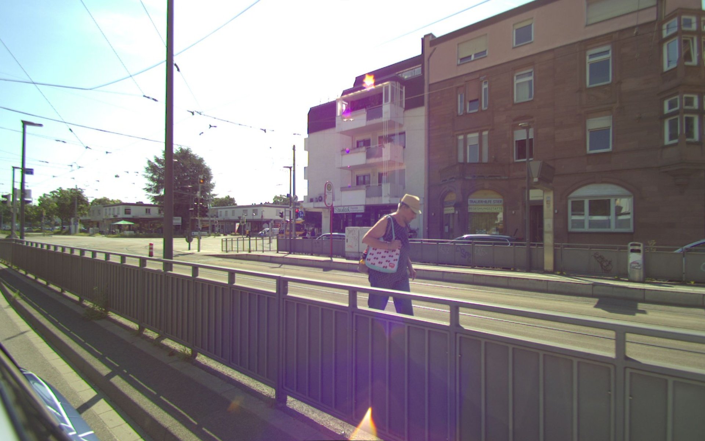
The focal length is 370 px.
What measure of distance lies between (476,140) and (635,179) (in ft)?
28.2

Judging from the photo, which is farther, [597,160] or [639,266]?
[597,160]

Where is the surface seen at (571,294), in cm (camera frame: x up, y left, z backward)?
(-184, -565, -922)

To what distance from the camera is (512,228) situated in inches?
852

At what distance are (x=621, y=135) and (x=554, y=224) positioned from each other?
428 inches

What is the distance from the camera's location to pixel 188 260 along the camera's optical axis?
19608 millimetres

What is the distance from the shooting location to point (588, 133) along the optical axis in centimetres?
1950

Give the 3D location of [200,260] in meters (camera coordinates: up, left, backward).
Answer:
(-2.12, 7.75, -19.32)

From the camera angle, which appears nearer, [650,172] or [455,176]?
[650,172]

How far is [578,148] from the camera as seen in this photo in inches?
767

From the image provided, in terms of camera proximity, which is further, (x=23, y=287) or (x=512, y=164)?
(x=512, y=164)

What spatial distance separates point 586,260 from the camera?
11.0 metres

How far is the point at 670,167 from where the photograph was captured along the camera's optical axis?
16816 millimetres

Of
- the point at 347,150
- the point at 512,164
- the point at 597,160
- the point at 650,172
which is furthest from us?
the point at 347,150

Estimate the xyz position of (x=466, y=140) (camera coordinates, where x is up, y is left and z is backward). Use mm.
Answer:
(4975, -7756, -23803)

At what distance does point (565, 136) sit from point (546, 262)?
11.6 meters

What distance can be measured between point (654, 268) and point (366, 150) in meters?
19.3

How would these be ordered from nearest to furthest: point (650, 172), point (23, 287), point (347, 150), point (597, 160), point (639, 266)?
point (23, 287)
point (639, 266)
point (650, 172)
point (597, 160)
point (347, 150)

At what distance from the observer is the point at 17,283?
8.83 m

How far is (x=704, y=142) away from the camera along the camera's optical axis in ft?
53.4

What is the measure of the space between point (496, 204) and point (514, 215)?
46.7 inches

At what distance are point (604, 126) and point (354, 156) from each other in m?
15.5

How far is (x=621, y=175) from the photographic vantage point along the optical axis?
18.2m
